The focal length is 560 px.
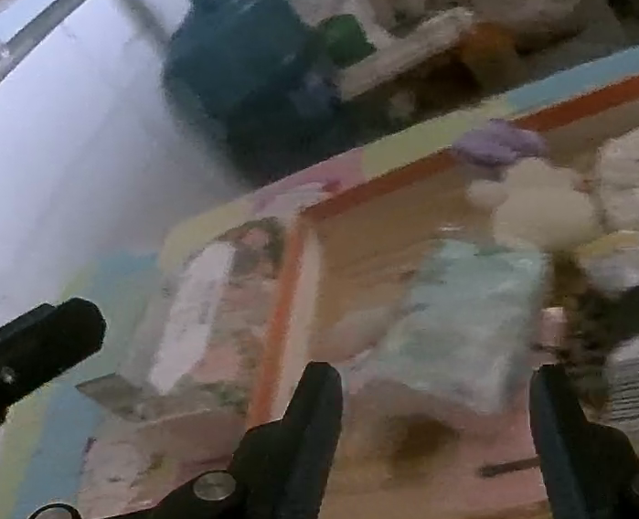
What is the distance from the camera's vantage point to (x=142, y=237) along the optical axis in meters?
0.892

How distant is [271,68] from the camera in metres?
0.998

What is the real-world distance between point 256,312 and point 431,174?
0.136 meters

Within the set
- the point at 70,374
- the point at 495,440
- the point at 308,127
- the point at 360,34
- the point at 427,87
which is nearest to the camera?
the point at 495,440

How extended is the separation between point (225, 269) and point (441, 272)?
0.154 meters

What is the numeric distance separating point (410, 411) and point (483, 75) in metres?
0.814

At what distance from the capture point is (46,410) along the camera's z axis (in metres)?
0.534

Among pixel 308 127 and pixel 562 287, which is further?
pixel 308 127

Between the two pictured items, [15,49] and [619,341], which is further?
[15,49]

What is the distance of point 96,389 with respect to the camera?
1.181 ft

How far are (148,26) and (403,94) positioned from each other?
531mm

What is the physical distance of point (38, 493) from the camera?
0.447 metres

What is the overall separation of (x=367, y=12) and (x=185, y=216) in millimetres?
673

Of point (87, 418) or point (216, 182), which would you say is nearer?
point (87, 418)

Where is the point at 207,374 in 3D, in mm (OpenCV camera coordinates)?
(-61, 60, 292)

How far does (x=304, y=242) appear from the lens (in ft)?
1.245

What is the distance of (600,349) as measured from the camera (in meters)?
0.209

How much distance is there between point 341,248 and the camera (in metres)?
0.380

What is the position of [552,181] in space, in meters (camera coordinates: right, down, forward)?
(0.113, -0.038, 0.257)

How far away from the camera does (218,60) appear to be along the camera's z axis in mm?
991

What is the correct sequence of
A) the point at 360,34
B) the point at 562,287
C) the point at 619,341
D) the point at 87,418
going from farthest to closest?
the point at 360,34 → the point at 87,418 → the point at 562,287 → the point at 619,341

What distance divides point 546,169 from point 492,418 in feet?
0.432

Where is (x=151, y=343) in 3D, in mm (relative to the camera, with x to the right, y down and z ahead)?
(-111, 54, 356)
